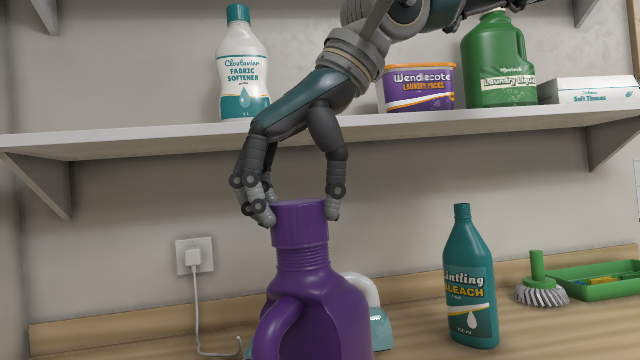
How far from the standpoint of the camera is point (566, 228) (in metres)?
0.997

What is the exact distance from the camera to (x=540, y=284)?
0.799m

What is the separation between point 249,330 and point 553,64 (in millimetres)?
1109

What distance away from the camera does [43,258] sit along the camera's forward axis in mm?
782

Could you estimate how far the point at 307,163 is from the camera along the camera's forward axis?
0.884m

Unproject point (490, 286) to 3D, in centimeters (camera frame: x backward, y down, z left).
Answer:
(-62.5, 19.3, -30.9)

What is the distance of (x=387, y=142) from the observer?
0.920 meters

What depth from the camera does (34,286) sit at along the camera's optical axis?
778mm

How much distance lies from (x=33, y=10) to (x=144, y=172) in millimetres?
445

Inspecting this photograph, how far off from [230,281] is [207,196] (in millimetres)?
216

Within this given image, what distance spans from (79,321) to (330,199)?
0.775 m

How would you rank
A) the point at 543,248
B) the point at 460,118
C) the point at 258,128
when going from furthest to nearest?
the point at 543,248, the point at 460,118, the point at 258,128

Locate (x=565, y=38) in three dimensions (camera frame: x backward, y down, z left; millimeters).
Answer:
(-1016, -417, -724)

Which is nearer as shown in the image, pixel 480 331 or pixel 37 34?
pixel 480 331

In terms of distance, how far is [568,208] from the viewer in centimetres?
100.0

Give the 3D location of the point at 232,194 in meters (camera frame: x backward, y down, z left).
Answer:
(-0.852, 0.036, 0.216)

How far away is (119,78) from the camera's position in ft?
2.688

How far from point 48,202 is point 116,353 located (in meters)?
0.353

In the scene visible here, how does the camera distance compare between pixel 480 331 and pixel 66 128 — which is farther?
pixel 66 128

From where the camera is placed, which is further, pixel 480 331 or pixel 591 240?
pixel 591 240

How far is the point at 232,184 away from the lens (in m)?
0.327

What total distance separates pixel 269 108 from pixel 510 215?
893mm

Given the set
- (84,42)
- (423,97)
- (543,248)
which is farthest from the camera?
(543,248)
